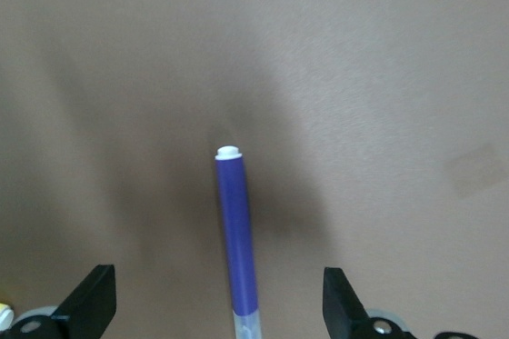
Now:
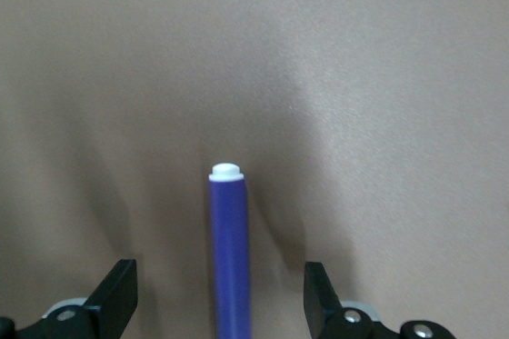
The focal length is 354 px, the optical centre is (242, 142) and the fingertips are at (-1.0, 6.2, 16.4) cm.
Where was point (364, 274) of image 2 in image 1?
[338, 225]
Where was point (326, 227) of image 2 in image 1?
[308, 190]
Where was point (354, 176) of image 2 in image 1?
[326, 150]
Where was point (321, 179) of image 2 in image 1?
[301, 154]
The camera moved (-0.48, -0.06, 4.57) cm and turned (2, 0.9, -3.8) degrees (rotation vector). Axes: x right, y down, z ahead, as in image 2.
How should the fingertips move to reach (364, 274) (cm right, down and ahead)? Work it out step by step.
In image 1: (338, 225)
Lens distortion: small
Corrected for the turn = (338, 225) rotated by (-2, -0.9, 3.8) degrees = (327, 244)
Shift in x = 327 - 364 = -37 px
Pixels from centre = 327 - 242 = 85 px
Depth = (focal length * move right - pixels from centre * move ahead) / shift = (354 * (-0.48) - 85 * 4.57) / (-37) = (-169.92 - 388.45) / (-37) = -558.37 / (-37) = 15.1 cm
Right of the camera = (x - centre x) * depth / focal length = (364 - 242) * 15.1 / 354 = 5.2 cm
Down from the camera = (y - centre y) * depth / focal length = (274 - 142) * 15.1 / 354 = 5.6 cm
Offset = (right, down, depth) - fingertips = (5.2, 5.6, 15.1) - (-1.0, 6.2, 16.4) = (6.2, -0.6, -1.3) cm
Would closing now pinch that exact spot? no
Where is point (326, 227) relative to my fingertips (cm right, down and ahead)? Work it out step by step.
In image 1: (308, 190)
Lens distortion: small
Corrected for the turn = (308, 190) rotated by (-2, -0.9, 3.8) degrees = (299, 207)
Shift in x = 299 - 326 = -27 px
Pixels from centre = 299 - 242 = 57 px
Depth = (focal length * move right - pixels from centre * move ahead) / shift = (354 * (-0.48) - 57 * 4.57) / (-27) = (-169.92 - 260.49) / (-27) = -430.41 / (-27) = 15.9 cm
Right of the camera = (x - centre x) * depth / focal length = (326 - 242) * 15.9 / 354 = 3.8 cm
Down from the camera = (y - centre y) * depth / focal length = (227 - 142) * 15.9 / 354 = 3.8 cm
Offset = (right, down, depth) - fingertips = (3.8, 3.8, 15.9) - (-1.0, 6.2, 16.4) = (4.8, -2.4, -0.5) cm
Would closing now pinch that exact spot? no
